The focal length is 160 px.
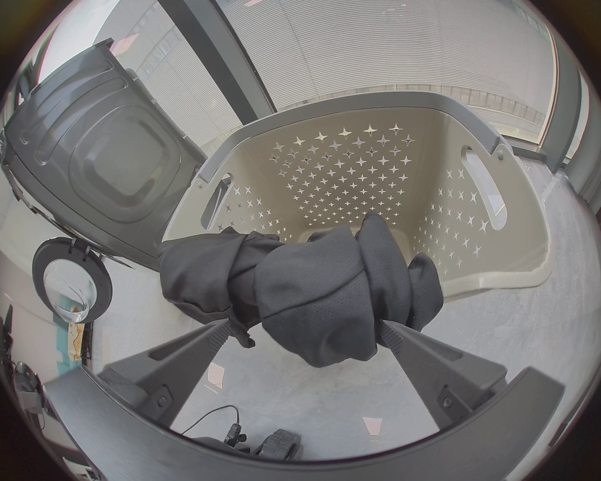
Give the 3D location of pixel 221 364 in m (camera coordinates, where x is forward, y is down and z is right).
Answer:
(0.416, 0.404, -0.257)

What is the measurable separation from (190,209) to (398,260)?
25.6 cm

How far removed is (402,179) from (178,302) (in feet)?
1.243

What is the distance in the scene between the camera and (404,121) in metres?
0.178

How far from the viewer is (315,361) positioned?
0.103 meters

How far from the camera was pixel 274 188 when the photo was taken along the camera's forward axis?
0.356 metres

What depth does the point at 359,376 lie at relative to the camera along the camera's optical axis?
0.977 feet

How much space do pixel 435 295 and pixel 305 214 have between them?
394mm

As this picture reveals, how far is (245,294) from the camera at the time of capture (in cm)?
11.4

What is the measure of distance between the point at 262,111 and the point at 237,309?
62.5 cm

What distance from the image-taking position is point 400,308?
0.081 m

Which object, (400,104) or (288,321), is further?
(400,104)

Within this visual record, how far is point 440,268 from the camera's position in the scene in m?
0.215

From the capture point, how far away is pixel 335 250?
0.101 metres

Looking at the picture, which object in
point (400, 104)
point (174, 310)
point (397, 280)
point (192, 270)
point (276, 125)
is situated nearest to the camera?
point (397, 280)

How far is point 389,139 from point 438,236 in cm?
18.2

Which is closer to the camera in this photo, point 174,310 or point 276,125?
point 276,125

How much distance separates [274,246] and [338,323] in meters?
0.082

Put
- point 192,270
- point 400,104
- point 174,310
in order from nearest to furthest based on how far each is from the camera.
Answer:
point 192,270 < point 400,104 < point 174,310

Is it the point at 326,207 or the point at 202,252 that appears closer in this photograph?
the point at 202,252

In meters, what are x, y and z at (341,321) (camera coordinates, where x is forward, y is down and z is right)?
(0.083, 0.045, 0.022)

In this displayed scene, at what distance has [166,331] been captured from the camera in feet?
1.825

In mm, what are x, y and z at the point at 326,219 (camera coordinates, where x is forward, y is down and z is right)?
(455, -60, 73)
